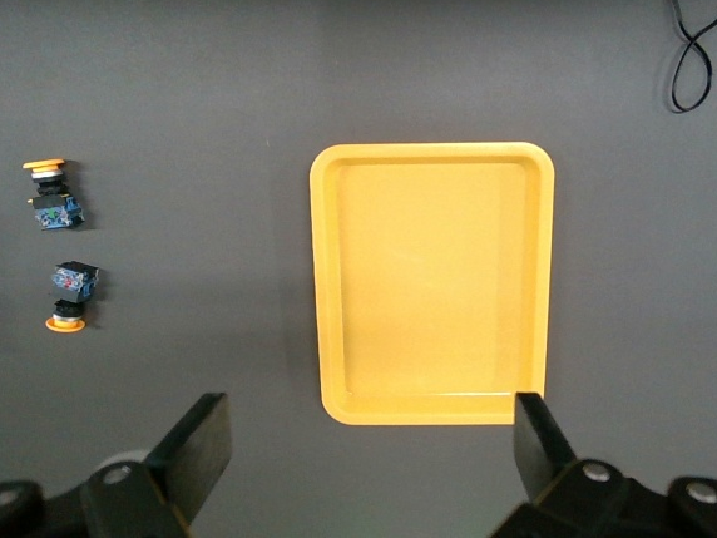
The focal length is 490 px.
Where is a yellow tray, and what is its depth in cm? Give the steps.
Position in the image: (431, 231)
Edges: (432, 144), (432, 423)
Apparent size = 423 - 144 = 279 px
Physical size: about 33.4 cm
Distance from the camera = focal length * physical size / apparent size = 490 * 33.4 / 279 = 58.7 cm
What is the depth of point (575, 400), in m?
0.606
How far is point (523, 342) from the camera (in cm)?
58.6
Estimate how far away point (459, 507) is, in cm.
64.1
